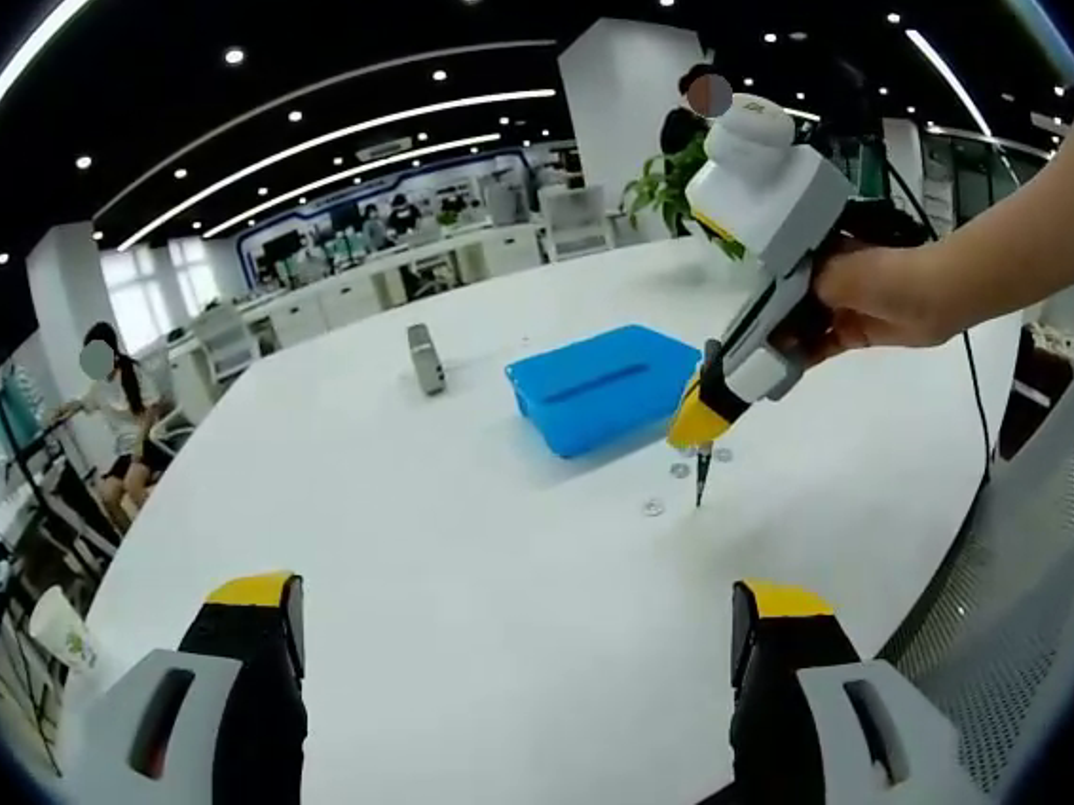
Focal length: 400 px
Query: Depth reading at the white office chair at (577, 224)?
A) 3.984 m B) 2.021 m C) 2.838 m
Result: C
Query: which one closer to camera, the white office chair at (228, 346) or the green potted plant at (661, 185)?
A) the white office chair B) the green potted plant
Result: B
